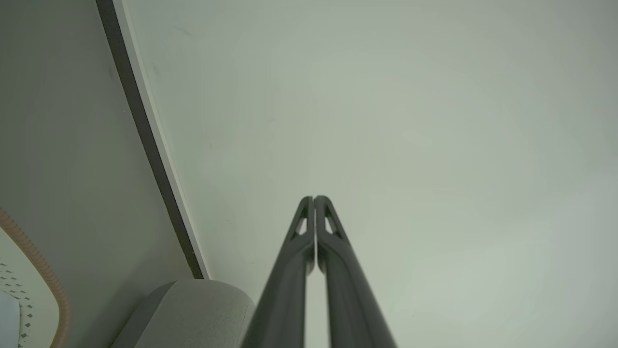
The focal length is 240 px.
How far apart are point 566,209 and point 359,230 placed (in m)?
0.673

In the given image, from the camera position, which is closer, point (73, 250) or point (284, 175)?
point (73, 250)

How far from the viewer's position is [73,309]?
1.525ft

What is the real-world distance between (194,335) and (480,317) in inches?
47.39

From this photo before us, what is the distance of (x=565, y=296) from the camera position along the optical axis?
37.92 inches

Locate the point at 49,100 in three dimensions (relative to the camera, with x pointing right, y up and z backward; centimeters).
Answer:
(-49.2, 16.1, -41.5)

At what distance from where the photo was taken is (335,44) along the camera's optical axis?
529mm

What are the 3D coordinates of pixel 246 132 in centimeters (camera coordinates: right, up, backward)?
(-17.1, 14.2, -64.0)

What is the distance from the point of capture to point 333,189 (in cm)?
72.2

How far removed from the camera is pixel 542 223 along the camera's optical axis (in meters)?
0.755

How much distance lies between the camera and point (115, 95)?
566 millimetres

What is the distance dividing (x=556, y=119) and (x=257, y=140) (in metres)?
0.795

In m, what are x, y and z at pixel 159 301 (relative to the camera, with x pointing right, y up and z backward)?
(-0.405, -0.314, -0.618)

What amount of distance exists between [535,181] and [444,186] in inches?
10.66

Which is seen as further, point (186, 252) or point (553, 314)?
point (553, 314)

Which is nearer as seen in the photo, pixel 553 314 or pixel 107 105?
pixel 107 105

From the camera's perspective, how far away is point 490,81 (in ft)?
1.804

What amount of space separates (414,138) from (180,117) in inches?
24.87

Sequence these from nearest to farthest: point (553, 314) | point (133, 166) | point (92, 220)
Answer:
point (92, 220), point (133, 166), point (553, 314)

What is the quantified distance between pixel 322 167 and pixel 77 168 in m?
0.572

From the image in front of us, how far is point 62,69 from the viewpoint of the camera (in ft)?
1.420

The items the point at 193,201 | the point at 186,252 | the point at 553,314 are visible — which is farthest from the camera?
the point at 553,314

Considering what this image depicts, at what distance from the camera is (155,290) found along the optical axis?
66.2 centimetres
